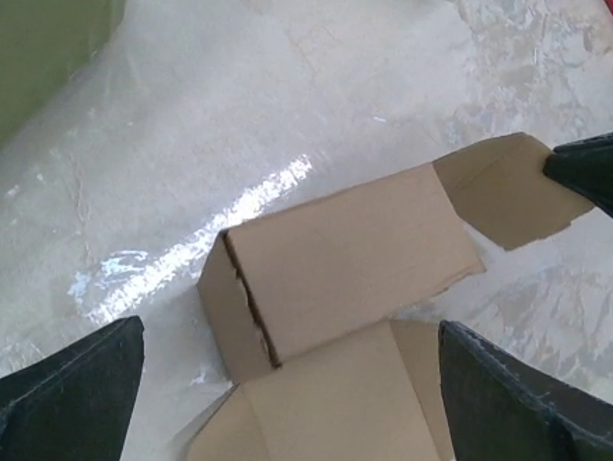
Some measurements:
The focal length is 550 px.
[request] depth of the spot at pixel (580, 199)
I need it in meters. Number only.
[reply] 0.289
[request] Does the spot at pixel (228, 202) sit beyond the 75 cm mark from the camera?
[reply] nope
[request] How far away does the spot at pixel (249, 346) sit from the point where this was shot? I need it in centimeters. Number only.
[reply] 24.0
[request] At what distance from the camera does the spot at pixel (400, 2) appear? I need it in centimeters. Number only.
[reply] 40.1
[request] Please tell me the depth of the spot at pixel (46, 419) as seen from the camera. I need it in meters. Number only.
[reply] 0.094
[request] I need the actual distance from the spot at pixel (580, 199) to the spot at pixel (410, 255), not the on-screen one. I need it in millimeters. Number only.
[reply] 114
